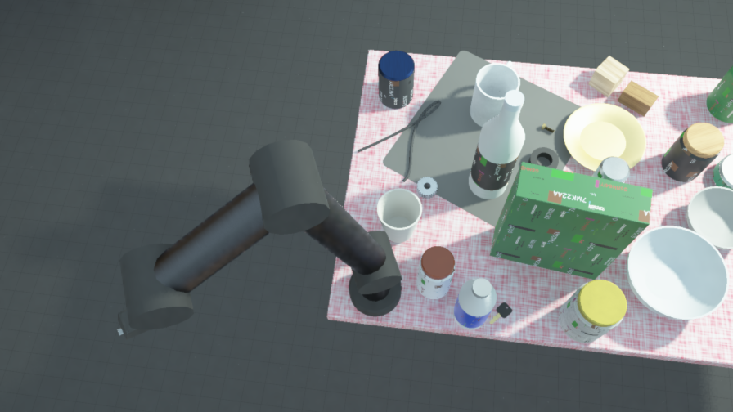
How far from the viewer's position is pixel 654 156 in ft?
4.187

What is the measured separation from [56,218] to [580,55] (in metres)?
1.853

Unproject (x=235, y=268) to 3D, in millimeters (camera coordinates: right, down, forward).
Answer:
(-405, 193, 1947)

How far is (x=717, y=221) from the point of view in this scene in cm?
121.1

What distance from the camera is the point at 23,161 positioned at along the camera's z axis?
6.979ft

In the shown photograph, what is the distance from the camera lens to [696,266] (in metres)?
1.161

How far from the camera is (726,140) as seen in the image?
4.218ft

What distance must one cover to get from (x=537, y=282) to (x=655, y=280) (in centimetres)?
21.6

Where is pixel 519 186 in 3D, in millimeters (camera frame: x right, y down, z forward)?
(232, -29, 959)

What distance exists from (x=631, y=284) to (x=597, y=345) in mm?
124

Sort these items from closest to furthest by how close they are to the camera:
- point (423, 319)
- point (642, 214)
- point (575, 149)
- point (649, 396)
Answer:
point (642, 214)
point (423, 319)
point (575, 149)
point (649, 396)

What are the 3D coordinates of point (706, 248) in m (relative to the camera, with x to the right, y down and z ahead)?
(0.614, 0.076, 1.140)

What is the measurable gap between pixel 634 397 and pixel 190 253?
1486 mm

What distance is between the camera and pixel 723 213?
1.214m

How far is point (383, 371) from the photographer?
1.806 metres

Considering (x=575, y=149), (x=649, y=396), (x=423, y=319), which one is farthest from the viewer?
(x=649, y=396)

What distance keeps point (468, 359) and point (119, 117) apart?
55.89 inches

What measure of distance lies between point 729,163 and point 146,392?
5.183ft

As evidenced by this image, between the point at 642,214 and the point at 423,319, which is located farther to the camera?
the point at 423,319

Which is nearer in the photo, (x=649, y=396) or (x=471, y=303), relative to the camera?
(x=471, y=303)

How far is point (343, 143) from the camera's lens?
6.931 feet

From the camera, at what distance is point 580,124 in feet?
4.270
